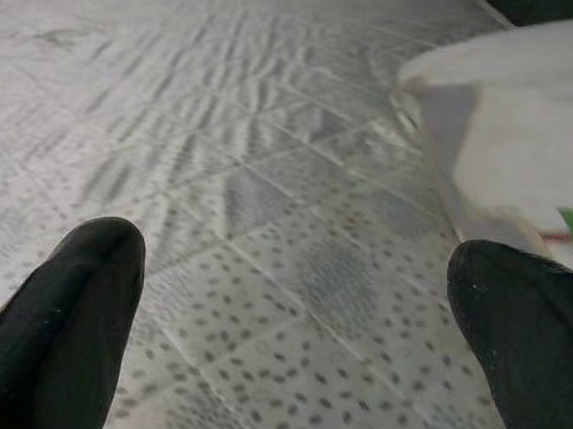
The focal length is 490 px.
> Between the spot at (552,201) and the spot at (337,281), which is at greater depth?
The spot at (337,281) is deeper.
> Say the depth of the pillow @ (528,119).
That's 376mm.
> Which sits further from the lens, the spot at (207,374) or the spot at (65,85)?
The more distant is the spot at (65,85).
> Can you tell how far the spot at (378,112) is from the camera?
It's 690mm away.
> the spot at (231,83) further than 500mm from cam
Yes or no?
Yes
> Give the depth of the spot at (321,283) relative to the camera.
That's 406mm.
